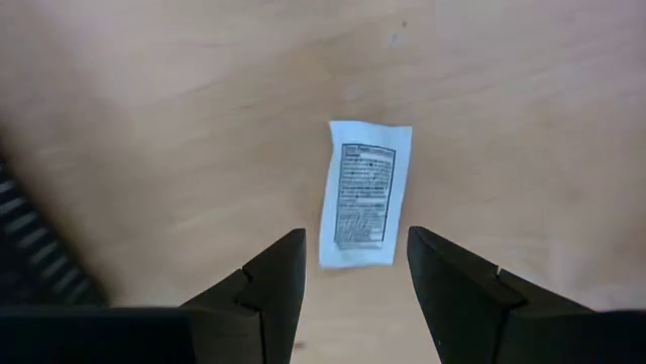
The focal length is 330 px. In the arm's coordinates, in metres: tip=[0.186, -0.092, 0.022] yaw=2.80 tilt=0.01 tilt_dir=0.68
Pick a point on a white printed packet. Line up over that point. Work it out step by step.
White printed packet: at (370, 147)
Spot straight below the gripper: (349, 202)
Error right in the picture ≈ 0.008 m
Error up in the picture ≈ 0.023 m
Picture right, in the arm's axes = (cos(yaw), sin(yaw)) = (cos(2.80), sin(2.80)) = (-0.942, 0.335)
Picture up, in the arm's axes = (-sin(yaw), cos(yaw)) = (-0.335, -0.942)
Move = error right * picture right + error up * picture up = 0.008 * (-0.942, 0.335) + 0.023 * (-0.335, -0.942) = (-0.015, -0.019) m
Target = tip + move = (0.186, -0.092) + (-0.015, -0.019) = (0.171, -0.111) m
Length of the move = sqrt((-0.015)^2 + (-0.019)^2) = 0.024 m
Lined up before moving (within 0.02 m)? 0.024 >= 0.02, so no
